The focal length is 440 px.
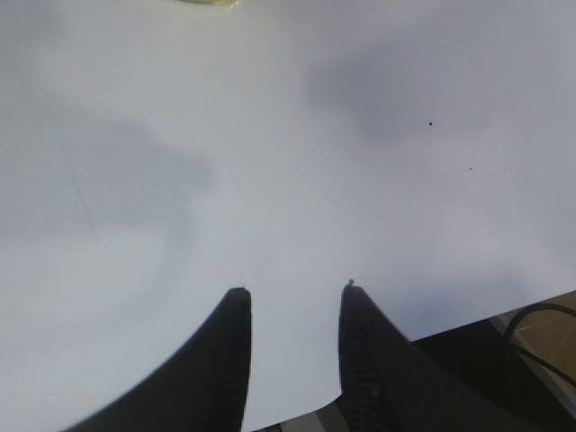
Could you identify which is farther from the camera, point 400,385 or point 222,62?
point 222,62

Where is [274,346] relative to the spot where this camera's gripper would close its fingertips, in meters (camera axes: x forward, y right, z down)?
(0.168, -0.011, 0.063)

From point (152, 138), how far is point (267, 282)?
0.377 feet

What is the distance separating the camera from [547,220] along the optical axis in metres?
0.312

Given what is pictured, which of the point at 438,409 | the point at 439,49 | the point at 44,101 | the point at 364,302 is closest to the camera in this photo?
the point at 438,409

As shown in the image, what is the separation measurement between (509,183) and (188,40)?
0.759ft

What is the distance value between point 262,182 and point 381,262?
9.6cm

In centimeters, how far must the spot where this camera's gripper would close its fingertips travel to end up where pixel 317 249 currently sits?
16.9

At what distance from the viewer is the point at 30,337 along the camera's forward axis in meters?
0.266

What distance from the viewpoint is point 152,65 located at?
0.267 m

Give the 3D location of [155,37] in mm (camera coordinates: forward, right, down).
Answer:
(267, -79, -98)

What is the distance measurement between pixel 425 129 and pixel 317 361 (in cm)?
17.0

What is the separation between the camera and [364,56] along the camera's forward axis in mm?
286

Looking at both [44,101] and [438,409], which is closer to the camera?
[438,409]

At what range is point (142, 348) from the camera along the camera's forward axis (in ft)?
0.907

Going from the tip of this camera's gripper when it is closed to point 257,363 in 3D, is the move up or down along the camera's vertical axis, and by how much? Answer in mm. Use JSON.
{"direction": "down", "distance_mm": 73}

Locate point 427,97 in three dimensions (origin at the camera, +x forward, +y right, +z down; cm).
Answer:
(29.4, 9.2, -6.8)

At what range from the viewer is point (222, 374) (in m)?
0.078

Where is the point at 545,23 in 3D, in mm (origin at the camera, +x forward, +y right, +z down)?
(303, 175, -120)

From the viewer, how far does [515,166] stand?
30.5cm

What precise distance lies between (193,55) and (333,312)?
18.6 cm

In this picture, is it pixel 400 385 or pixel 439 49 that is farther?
pixel 439 49

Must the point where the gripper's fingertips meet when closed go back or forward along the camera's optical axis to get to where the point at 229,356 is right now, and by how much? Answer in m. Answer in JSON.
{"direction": "back", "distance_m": 0.036}

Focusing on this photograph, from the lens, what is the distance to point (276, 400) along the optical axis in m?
0.291

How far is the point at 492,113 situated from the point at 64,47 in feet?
0.894

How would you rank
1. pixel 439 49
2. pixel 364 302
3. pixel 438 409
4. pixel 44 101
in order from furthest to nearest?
pixel 439 49, pixel 44 101, pixel 364 302, pixel 438 409

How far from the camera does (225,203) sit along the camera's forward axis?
0.278 m
